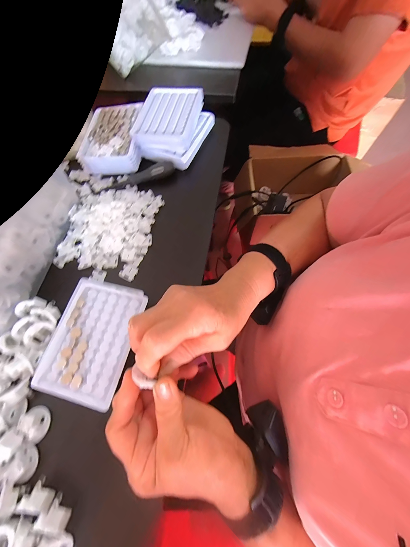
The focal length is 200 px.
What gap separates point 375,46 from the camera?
1.547 feet

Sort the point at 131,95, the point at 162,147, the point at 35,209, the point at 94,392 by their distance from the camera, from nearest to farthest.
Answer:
the point at 94,392
the point at 35,209
the point at 162,147
the point at 131,95

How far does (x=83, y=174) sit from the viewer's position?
367mm

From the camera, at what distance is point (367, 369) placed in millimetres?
159

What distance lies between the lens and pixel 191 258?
38.6 centimetres

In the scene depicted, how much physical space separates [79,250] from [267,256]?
0.912ft

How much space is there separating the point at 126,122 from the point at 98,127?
0.174 ft

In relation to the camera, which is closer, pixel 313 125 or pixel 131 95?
pixel 131 95

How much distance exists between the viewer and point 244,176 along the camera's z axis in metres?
0.626

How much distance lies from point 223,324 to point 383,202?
0.657 feet

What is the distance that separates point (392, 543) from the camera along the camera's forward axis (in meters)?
0.126

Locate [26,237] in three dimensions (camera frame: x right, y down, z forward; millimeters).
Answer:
(-229, -46, 261)

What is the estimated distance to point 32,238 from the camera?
0.881 feet

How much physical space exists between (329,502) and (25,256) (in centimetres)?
39.9

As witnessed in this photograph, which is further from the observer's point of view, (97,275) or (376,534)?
(97,275)

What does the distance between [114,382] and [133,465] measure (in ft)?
0.275

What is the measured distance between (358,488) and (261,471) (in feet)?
0.263

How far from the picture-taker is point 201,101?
37.2 cm

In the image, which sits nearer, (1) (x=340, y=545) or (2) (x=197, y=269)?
(1) (x=340, y=545)

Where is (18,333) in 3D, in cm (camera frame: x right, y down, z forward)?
(-23.3, 7.5, 25.4)

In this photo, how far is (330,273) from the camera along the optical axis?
220 millimetres

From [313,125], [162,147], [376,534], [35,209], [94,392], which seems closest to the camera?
[376,534]

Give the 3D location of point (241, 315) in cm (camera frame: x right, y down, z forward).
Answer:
(3.8, 4.3, 20.8)
